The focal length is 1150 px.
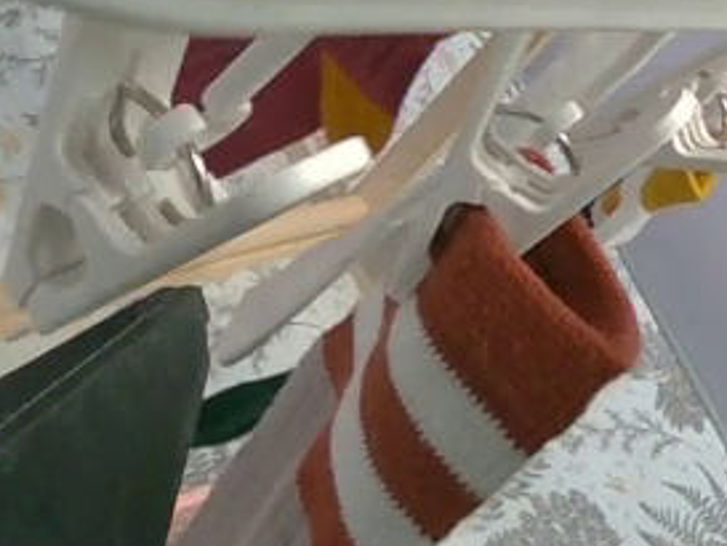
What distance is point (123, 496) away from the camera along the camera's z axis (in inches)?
4.96

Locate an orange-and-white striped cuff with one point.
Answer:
(512,342)

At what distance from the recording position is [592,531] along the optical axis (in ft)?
2.403

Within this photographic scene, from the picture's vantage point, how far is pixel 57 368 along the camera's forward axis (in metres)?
0.116

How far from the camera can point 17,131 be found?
2.198 feet

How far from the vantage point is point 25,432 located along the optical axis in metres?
0.101
